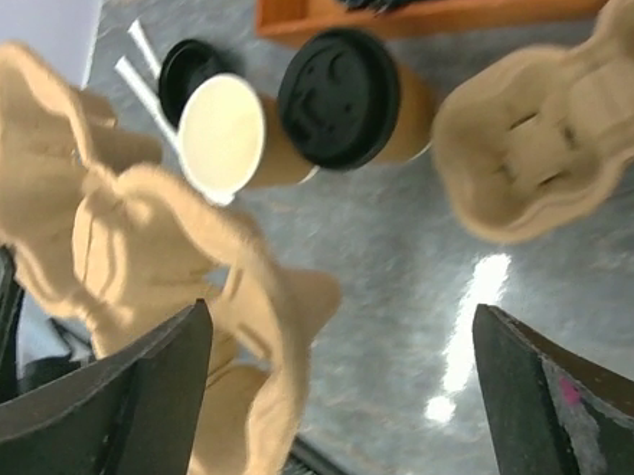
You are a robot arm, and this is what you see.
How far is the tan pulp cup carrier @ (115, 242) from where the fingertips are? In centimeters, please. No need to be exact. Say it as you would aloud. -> Ten centimetres.
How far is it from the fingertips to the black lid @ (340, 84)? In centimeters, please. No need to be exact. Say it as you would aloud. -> Twenty-two centimetres.
